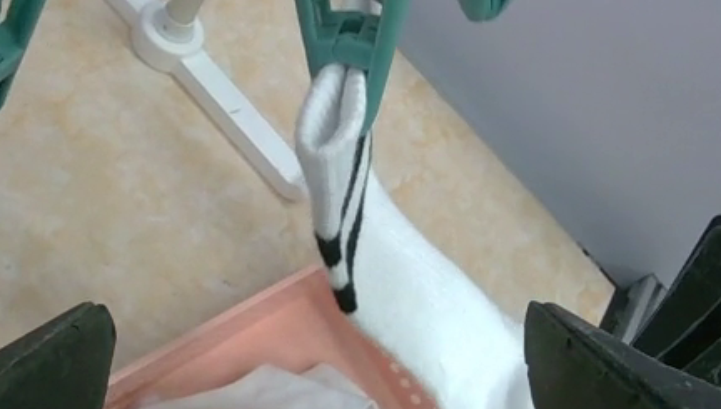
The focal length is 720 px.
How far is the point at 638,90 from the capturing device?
2.553 ft

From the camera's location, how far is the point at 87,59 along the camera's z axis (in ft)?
1.884

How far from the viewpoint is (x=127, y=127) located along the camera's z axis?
1.859ft

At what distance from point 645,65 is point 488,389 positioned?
24.81 inches

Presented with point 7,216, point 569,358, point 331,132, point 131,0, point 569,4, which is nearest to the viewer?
point 569,358

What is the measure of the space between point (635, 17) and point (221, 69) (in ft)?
1.365

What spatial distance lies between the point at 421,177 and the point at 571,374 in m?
0.617

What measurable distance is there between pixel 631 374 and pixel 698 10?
0.702 m

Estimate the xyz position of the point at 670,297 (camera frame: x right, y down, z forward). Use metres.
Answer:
(0.121, 0.037, 0.289)

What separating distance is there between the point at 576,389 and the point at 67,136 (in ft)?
1.615

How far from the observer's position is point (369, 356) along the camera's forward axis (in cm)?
58.5

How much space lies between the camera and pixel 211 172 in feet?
1.939

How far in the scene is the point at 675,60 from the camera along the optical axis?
0.743 meters

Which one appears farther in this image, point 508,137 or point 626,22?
point 508,137

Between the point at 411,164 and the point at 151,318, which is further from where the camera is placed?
the point at 411,164

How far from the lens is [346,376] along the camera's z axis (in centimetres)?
57.1

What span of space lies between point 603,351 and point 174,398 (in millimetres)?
413

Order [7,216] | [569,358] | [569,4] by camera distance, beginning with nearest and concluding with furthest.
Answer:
1. [569,358]
2. [7,216]
3. [569,4]

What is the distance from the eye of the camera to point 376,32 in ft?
0.528

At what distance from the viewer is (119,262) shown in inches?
20.01

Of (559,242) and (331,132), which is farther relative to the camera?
(559,242)

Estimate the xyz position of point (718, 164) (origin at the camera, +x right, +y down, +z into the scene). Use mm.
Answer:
(371, -41, 774)

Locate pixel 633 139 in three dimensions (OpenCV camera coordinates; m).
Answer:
(0.296, -0.070, 0.808)
